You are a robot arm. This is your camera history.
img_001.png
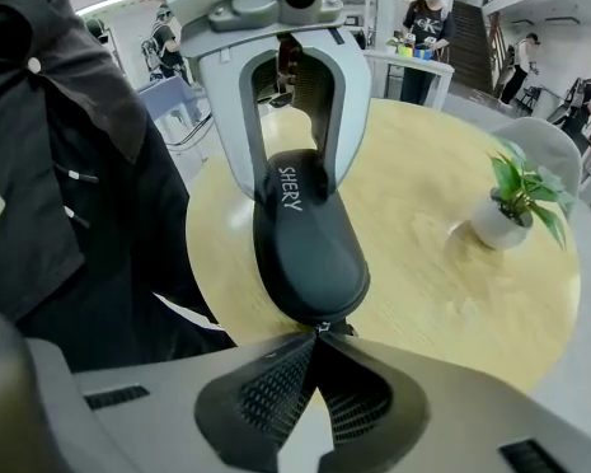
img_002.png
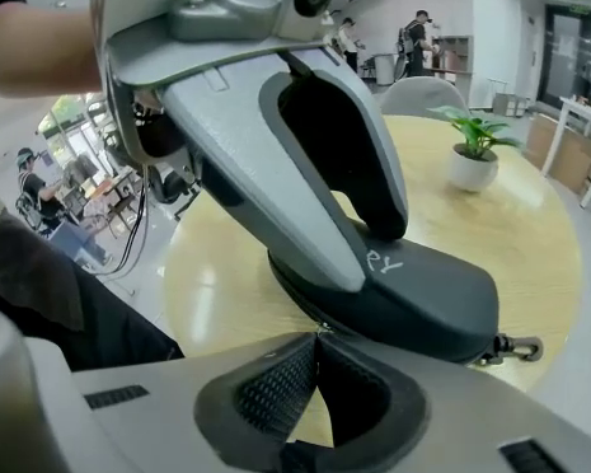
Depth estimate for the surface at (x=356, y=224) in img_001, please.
18.2 cm, roughly.
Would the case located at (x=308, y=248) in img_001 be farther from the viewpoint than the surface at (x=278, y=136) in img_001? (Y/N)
N
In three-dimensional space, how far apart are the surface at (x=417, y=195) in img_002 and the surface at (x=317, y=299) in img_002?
Roughly 18.2 cm.
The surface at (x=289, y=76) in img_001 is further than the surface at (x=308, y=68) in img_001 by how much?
2.3 cm farther.
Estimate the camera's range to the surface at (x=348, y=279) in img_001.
Somewhere near 10.0 cm.
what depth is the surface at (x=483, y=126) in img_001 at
Approximately 188.3 cm.
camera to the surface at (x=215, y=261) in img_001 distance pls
Depth: 17.7 cm.
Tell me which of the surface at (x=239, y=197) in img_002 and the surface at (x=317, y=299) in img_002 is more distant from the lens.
The surface at (x=317, y=299) in img_002 is further.
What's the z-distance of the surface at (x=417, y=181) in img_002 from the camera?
21.8 cm from the camera.
